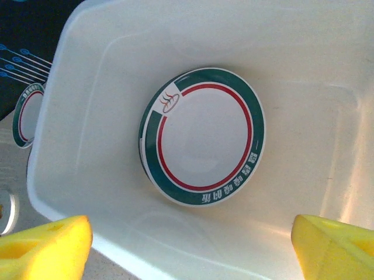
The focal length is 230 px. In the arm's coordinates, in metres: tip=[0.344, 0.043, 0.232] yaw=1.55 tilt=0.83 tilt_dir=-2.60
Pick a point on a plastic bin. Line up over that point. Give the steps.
Plastic bin: pixel (105, 69)
Spot straight below the gripper: (282, 203)
Offset right in the picture: about -0.180 m
Offset up in the picture: about 0.170 m
Picture right, in the arm's axes = (cos(yaw), sin(yaw)) = (cos(1.55), sin(1.55)) = (0.021, 1.000)
Picture up, in the arm's axes = (-sin(yaw), cos(yaw)) = (-1.000, 0.021)
Move = offset right * picture right + offset up * picture up = -0.180 * (0.021, 1.000) + 0.170 * (-1.000, 0.021) = (-0.174, -0.176) m
New position = tip + move = (0.344, 0.043) + (-0.174, -0.176) = (0.170, -0.133) m
Distance to move = sqrt((-0.174)^2 + (-0.176)^2) = 0.247 m
Lined up before moving (within 0.02 m)? 0.247 >= 0.02, so no
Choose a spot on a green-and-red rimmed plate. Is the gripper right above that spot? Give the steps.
Green-and-red rimmed plate: pixel (202, 137)
Spot straight below the gripper: (282, 203)
Offset right in the picture: about -0.090 m
Offset up in the picture: about 0.087 m
Picture right, in the arm's axes = (cos(yaw), sin(yaw)) = (cos(1.55), sin(1.55)) = (0.021, 1.000)
Picture up, in the arm's axes = (-sin(yaw), cos(yaw)) = (-1.000, 0.021)
Move = offset right * picture right + offset up * picture up = -0.090 * (0.021, 1.000) + 0.087 * (-1.000, 0.021) = (-0.089, -0.088) m
New position = tip + move = (0.344, 0.043) + (-0.089, -0.088) = (0.255, -0.045) m
Distance to move = sqrt((-0.089)^2 + (-0.088)^2) = 0.125 m
Lined up (within 0.02 m)? 0.125 >= 0.02, so no
